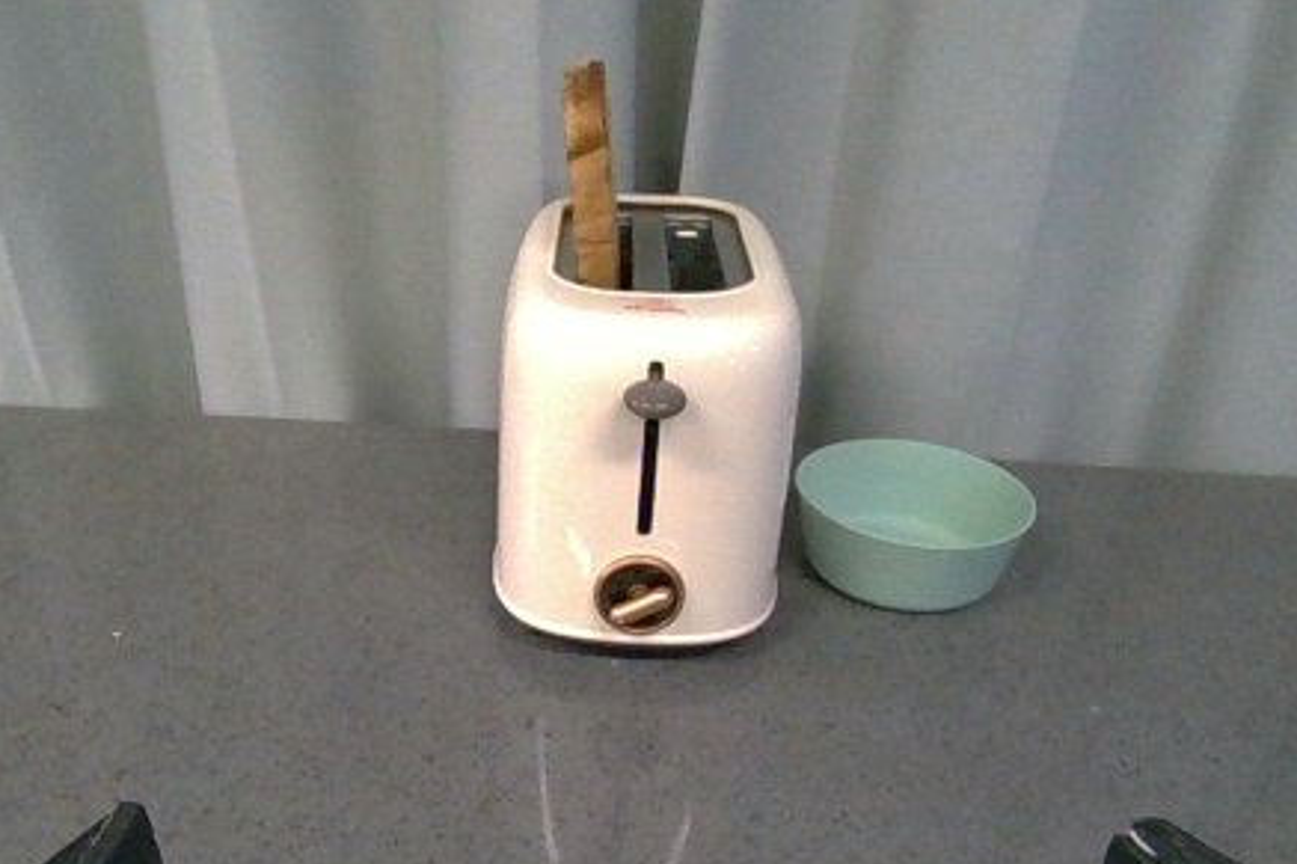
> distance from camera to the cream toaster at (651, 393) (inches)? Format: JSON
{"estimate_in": 18.0}
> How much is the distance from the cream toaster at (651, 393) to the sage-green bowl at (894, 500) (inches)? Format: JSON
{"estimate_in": 10.6}
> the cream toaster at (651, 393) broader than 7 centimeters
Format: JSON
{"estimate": true}
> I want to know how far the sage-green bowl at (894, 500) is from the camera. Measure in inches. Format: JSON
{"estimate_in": 26.4}
